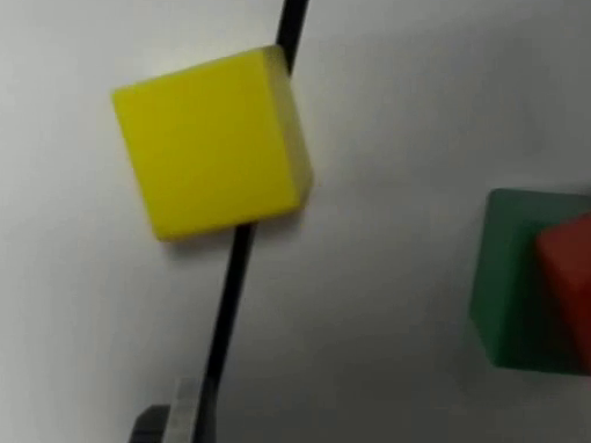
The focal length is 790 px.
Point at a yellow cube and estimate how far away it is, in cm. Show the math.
Pixel: (212, 131)
Opposite edges: (195, 67), (238, 224)
Span in the image = √((238 − 195)² + (224 − 67)²) = 163 px
Real span ≈ 4.9 cm
Distance from the camera = focal length × real span / span in the image = 790 × 4.9 / 163 = 23.7 cm
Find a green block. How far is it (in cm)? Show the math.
Pixel: (516, 309)
Opposite edges: (526, 369), (544, 192)
Span in the image = √((544 − 526)² + (369 − 192)²) = 178 px
Real span ≈ 6.1 cm
Distance from the camera = focal length × real span / span in the image = 790 × 6.1 / 178 = 27.1 cm
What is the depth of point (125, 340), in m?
0.323
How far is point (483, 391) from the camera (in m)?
0.316
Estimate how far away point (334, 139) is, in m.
0.286
